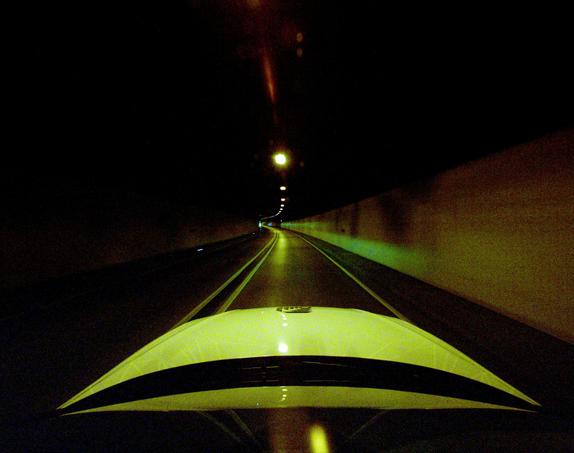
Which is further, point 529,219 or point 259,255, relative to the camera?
point 259,255

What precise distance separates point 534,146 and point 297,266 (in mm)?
6474

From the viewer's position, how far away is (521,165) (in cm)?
315

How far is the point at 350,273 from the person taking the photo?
691 centimetres

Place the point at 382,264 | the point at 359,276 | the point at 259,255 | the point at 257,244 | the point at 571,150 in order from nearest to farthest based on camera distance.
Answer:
the point at 571,150 < the point at 359,276 < the point at 382,264 < the point at 259,255 < the point at 257,244

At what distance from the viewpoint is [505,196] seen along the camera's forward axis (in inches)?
133

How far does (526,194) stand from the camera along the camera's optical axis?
10.1 ft

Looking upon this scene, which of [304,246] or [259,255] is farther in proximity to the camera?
[304,246]

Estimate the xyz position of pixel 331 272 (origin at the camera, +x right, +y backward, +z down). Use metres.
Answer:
(1.33, -7.00, 1.52)

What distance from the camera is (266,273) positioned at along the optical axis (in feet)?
22.8

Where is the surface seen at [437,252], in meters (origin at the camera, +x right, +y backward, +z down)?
(3.36, -4.94, 0.61)

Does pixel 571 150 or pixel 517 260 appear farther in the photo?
pixel 517 260

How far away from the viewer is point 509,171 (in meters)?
3.33

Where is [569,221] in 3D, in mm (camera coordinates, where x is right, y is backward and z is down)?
(3365, -2598, -49)

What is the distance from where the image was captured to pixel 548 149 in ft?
9.29

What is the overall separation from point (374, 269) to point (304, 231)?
30.8 meters

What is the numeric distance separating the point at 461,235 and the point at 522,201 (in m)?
1.24

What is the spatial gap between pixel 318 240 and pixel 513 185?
16877 mm

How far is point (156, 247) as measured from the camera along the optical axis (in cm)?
999

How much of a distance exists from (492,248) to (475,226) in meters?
0.50

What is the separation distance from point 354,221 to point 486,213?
753 centimetres

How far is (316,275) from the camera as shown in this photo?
6.61 m

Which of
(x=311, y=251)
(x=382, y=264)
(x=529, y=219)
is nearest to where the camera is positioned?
(x=529, y=219)
